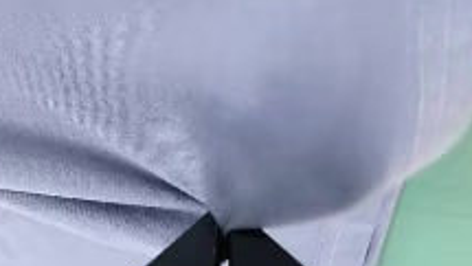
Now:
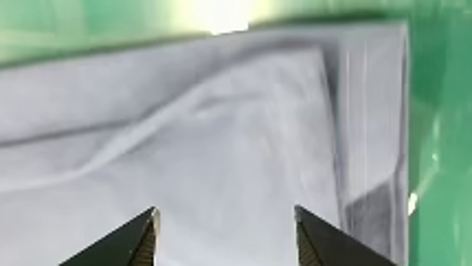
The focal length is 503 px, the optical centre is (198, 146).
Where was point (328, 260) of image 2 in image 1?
on the gripper
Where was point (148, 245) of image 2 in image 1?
on the gripper
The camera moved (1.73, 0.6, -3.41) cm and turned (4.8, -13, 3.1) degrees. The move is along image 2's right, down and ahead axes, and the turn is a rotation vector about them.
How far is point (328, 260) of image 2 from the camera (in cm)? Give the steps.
Same point in image 1: it moves with the camera, so can't triangulate
Estimated depth ≈ 14.2 cm
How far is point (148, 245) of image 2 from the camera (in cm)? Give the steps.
Same point in image 1: it moves with the camera, so can't triangulate
Estimated depth ≈ 15.1 cm
